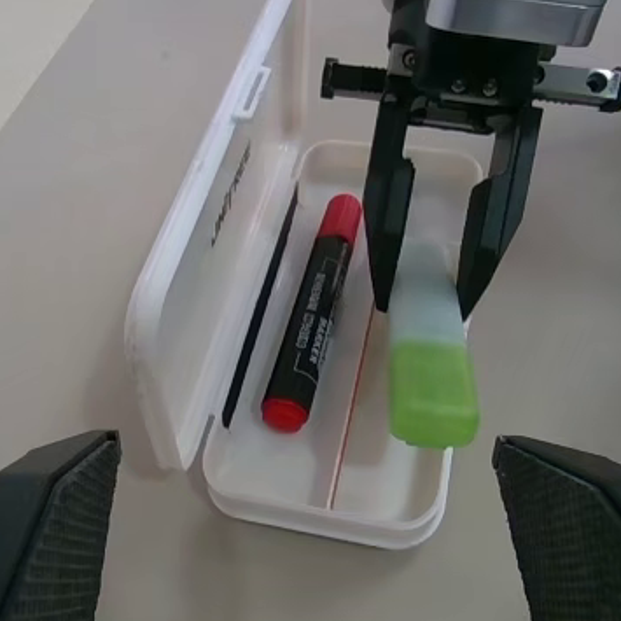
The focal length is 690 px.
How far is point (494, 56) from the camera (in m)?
0.216
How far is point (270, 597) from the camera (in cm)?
22.6
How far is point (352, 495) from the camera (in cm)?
24.1
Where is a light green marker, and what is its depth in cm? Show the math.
Position in the image: (432, 396)
Edge pixels: (391, 346), (466, 344)
Size in pixels = sqrt((466 - 391)**2 + (346 - 344)**2) = 75 px
Actual size ~ 2.2 cm
Distance from the camera = focal length * actual size / size in pixels = 690 * 2.2 / 75 = 20.2 cm
